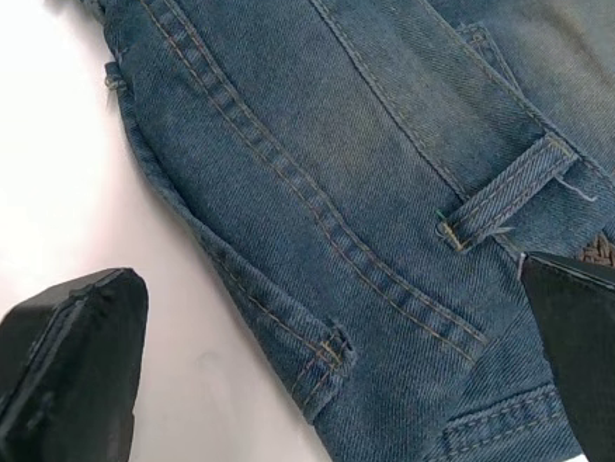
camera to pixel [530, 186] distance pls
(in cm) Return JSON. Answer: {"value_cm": 18.1}
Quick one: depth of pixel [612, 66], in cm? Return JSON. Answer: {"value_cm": 20.7}
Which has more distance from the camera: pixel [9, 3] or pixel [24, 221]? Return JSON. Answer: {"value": "pixel [9, 3]"}
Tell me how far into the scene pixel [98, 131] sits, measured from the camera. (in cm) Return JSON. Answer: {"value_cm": 20.6}
